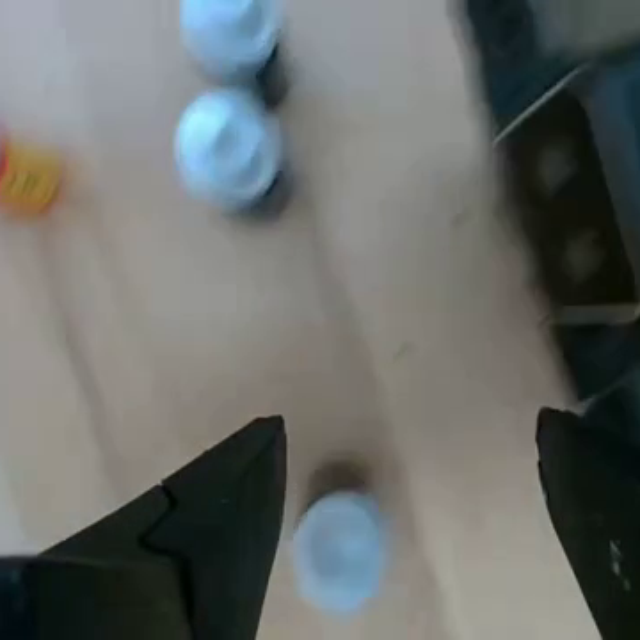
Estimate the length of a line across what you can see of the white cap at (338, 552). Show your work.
Actual size ≈ 1.7 cm
Edge pixels: (294, 552), (390, 552)
Size in pixels = 390 - 294 = 96 px
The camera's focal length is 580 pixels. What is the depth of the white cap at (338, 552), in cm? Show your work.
Distance = focal length · actual size / size in pixels = 580 · 1.7 / 96 = 10.3 cm
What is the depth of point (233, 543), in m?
0.074
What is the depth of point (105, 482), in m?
0.138
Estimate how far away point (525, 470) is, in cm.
14.0
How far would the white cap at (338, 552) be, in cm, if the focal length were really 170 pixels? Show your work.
Distance = focal length · actual size / size in pixels = 170 · 1.7 / 96 = 3.0 cm
